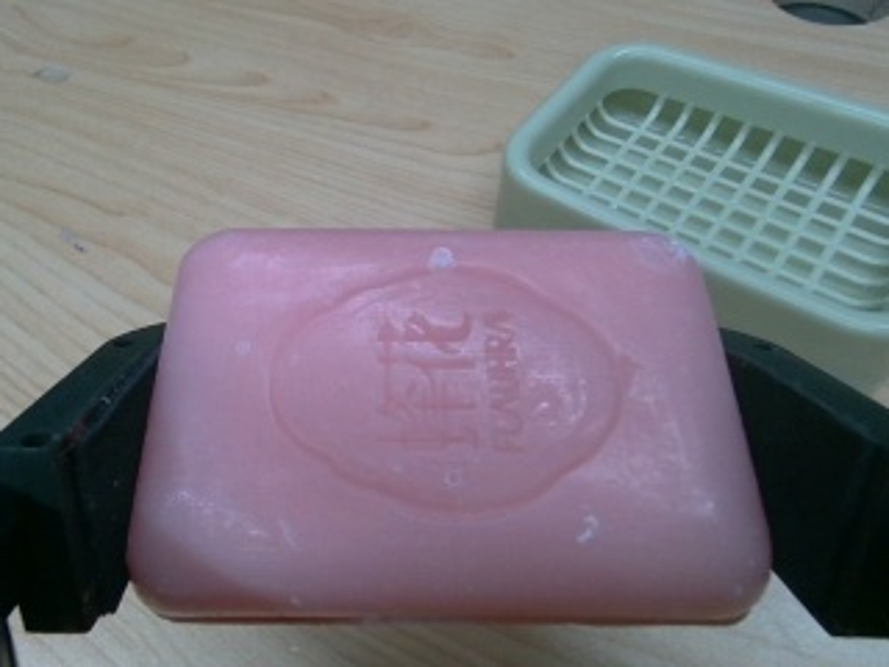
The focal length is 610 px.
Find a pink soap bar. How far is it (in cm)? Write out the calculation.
Pixel: (445, 448)
Opposite edges: (151, 426), (740, 426)
Apparent size = 740 - 151 = 589 px
True size ≈ 7.5 cm
Distance = focal length × true size / apparent size = 610 × 7.5 / 589 = 7.8 cm
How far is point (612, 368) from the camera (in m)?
0.08
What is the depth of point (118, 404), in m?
0.07
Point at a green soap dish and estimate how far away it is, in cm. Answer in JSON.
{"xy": [807, 187], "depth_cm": 19.0}
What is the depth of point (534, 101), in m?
0.25
